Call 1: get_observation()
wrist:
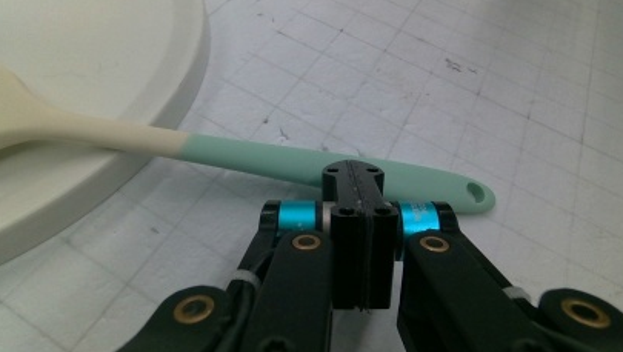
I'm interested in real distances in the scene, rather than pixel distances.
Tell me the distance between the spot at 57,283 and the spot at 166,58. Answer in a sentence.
The vector from the spot at 57,283 to the spot at 166,58 has a length of 0.082 m.
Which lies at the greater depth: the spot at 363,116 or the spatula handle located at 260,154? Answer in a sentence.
Of the spot at 363,116 and the spatula handle located at 260,154, the camera is farther from the spot at 363,116.
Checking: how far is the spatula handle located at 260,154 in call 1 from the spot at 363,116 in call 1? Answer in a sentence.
The distance from the spatula handle located at 260,154 in call 1 to the spot at 363,116 in call 1 is 0.052 m.
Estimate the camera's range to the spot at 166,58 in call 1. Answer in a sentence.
The camera is separated from the spot at 166,58 in call 1 by 0.125 m.
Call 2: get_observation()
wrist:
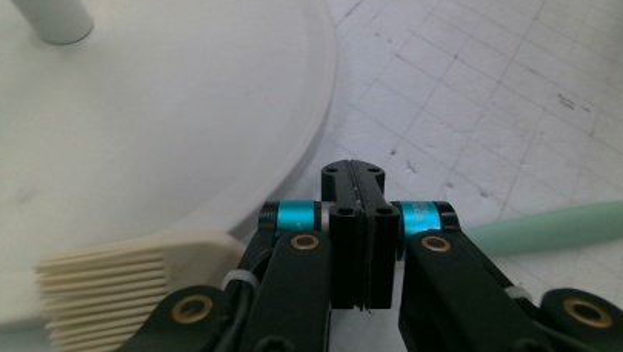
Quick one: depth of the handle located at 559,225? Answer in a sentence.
The image puts the handle located at 559,225 at a depth of 0.123 m.
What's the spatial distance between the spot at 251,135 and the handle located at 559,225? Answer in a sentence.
The spot at 251,135 and the handle located at 559,225 sit about 0.119 m from each other.
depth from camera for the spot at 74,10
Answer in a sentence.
From the viewpoint of this photo, the spot at 74,10 is 0.119 m away.
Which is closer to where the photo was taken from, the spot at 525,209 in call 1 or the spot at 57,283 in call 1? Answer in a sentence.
Of the spot at 57,283 in call 1 and the spot at 525,209 in call 1, the one nearer the lens is the spot at 57,283 in call 1.
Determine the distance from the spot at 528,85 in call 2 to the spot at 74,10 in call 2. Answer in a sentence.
The distance separating the spot at 528,85 in call 2 and the spot at 74,10 in call 2 is roughly 0.194 m.
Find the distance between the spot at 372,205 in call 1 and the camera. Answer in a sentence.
Along the camera's viewing axis, the spot at 372,205 in call 1 is 0.074 m out.
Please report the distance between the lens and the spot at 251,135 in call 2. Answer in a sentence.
The distance from the camera to the spot at 251,135 in call 2 is 0.117 m.
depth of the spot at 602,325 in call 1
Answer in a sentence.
The depth at the spot at 602,325 in call 1 is 0.049 m.
